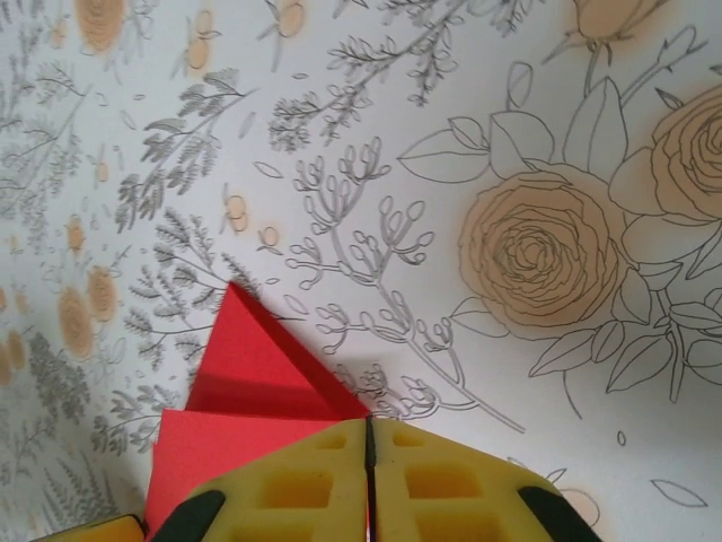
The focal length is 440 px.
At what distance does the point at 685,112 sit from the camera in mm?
87

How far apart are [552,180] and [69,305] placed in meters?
0.27

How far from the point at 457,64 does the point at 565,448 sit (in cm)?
10.0

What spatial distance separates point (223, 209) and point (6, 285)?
0.816 feet

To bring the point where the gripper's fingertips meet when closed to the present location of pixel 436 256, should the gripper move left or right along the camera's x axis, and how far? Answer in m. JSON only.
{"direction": "right", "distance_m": 0.019}

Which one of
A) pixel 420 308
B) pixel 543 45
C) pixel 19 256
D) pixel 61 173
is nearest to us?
pixel 543 45

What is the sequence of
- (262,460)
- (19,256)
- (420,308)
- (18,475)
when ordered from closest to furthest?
1. (262,460)
2. (420,308)
3. (19,256)
4. (18,475)

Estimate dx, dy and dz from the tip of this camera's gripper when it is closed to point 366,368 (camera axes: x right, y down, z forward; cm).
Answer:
(-0.1, -0.5, 4.7)

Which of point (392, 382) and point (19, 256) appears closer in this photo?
point (392, 382)

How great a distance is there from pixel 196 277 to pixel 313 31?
105mm

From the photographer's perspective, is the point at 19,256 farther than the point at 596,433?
Yes

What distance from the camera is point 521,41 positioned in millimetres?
102

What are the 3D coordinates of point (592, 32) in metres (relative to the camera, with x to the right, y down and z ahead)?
(0.049, -0.051, 0.094)

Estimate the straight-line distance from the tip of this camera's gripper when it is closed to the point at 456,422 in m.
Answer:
0.04

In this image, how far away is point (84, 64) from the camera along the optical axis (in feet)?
0.69

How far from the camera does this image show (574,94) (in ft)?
0.32

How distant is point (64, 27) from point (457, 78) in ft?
0.71

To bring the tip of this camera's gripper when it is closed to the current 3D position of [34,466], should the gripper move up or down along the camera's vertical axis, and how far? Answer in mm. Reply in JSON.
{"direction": "down", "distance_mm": 111}

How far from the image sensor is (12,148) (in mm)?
272

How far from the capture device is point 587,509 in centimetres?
10.7

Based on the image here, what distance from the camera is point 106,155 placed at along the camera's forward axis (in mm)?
211

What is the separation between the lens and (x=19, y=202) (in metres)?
0.28

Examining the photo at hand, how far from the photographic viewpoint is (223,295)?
172 mm

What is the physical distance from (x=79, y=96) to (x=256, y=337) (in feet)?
0.53

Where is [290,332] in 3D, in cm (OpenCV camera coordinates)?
(-2.6, 2.2, 15.7)

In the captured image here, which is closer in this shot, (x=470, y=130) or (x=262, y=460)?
(x=262, y=460)

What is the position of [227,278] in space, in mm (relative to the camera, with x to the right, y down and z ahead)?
(-54, 3, 172)
